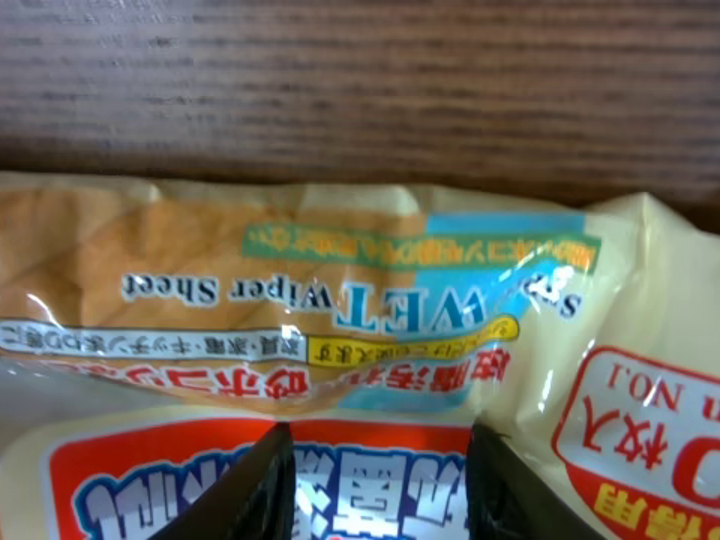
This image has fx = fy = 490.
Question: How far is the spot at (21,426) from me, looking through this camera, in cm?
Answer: 9.5

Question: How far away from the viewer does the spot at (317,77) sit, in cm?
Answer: 8.3

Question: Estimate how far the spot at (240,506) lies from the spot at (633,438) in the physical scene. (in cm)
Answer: 6.0

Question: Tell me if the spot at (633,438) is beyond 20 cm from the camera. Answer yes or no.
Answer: no

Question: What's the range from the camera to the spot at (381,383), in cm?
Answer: 8.1

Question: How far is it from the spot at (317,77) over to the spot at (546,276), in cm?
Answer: 5.0

